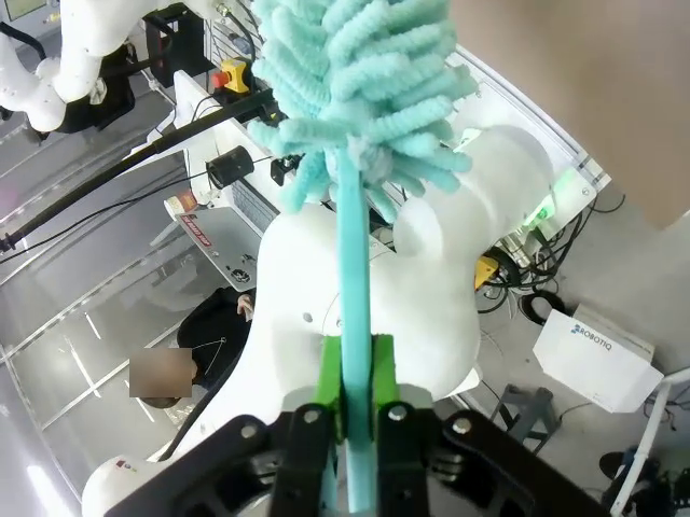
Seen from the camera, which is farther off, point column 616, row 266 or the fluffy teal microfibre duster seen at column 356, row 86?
The farther one is point column 616, row 266.
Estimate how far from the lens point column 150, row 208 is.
I'd estimate 302.2 centimetres.
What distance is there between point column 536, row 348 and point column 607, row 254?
Around 49.9 centimetres, point to point.
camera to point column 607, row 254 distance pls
Maybe 117.3 centimetres.
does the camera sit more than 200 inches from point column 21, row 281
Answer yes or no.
no
